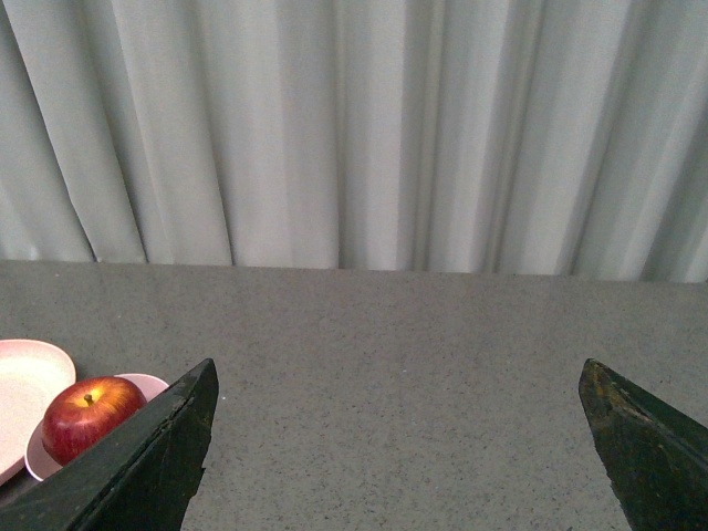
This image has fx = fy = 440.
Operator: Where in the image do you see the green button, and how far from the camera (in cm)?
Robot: This image doesn't seem to have a green button in it.
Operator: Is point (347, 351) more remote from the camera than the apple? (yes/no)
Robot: Yes
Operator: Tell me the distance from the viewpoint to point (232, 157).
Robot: The camera is 64.0 centimeters from point (232, 157).
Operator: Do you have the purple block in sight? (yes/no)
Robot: No
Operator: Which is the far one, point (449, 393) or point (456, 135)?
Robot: That's point (456, 135).
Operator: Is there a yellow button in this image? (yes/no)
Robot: No
